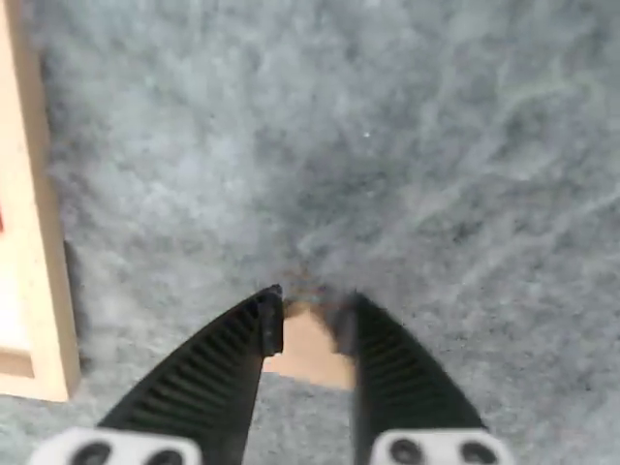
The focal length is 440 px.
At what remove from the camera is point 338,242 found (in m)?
0.119

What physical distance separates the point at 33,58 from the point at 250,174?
0.178ft

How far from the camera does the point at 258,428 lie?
0.155m

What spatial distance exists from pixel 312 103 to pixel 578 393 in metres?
0.126

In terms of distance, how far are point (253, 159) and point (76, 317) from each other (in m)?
0.078

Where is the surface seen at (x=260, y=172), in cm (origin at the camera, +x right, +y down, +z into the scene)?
(-1.5, -1.5, 11.0)

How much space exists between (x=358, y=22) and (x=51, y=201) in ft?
0.289

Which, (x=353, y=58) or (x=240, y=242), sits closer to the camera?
(x=353, y=58)

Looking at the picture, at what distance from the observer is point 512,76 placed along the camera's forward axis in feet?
0.318

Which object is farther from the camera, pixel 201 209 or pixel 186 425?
pixel 201 209

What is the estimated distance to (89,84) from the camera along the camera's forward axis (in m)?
0.102

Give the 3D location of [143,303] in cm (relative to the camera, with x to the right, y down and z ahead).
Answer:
(-5.3, 2.1, 13.1)

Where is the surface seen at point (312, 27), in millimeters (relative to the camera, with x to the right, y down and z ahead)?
(-2, -44, 94)

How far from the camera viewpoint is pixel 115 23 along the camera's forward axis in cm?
9.6

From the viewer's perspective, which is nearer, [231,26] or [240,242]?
[231,26]

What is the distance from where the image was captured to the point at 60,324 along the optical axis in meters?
0.127

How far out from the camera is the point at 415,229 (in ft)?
0.380

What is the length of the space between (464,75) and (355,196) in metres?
0.037

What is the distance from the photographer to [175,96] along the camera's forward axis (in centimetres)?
10.2

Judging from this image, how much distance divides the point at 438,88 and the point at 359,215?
0.118ft

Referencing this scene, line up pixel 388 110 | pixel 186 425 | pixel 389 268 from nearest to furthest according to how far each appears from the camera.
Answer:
pixel 186 425, pixel 388 110, pixel 389 268

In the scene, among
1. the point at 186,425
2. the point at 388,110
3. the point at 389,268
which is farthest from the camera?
the point at 389,268

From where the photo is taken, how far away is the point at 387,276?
0.123 m
